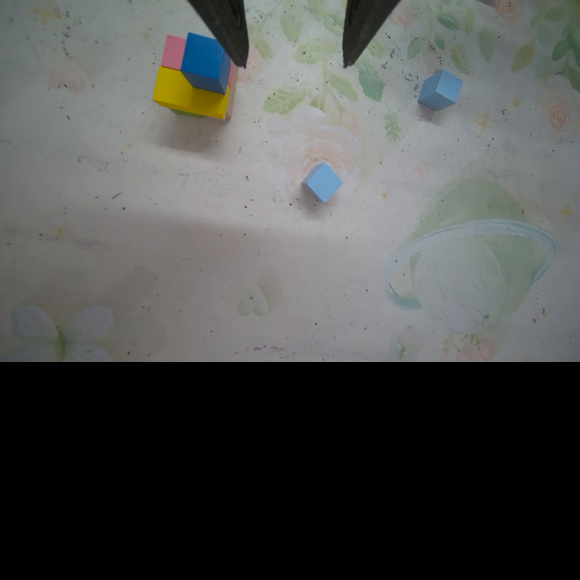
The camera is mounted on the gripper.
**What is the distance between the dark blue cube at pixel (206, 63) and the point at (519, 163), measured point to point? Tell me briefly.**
Around 42.1 cm.

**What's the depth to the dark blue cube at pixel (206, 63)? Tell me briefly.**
Around 15.7 cm.

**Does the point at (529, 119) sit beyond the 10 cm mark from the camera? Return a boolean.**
True

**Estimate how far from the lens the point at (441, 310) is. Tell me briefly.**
The camera is 26.5 cm from the point at (441, 310).

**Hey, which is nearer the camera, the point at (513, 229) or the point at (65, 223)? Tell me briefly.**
The point at (65, 223), by the look of it.

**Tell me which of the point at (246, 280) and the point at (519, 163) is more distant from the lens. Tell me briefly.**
The point at (519, 163), I'd say.

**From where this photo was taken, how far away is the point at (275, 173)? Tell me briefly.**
Roughly 23.8 cm from the viewpoint.

